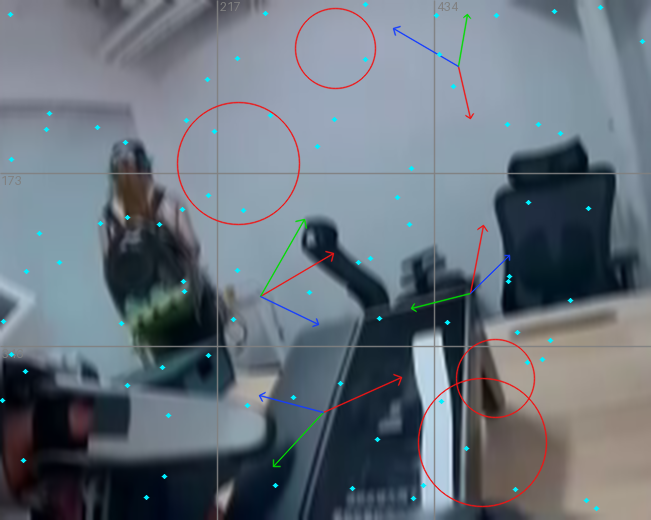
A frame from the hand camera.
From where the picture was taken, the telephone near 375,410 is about 164mm away.
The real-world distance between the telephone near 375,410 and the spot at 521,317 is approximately 301mm.
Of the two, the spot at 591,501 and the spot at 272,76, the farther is the spot at 272,76.
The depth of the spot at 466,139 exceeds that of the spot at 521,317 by 1657mm.
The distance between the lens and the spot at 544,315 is 372mm.
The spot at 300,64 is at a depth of 2478mm.
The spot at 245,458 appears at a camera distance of 160mm.
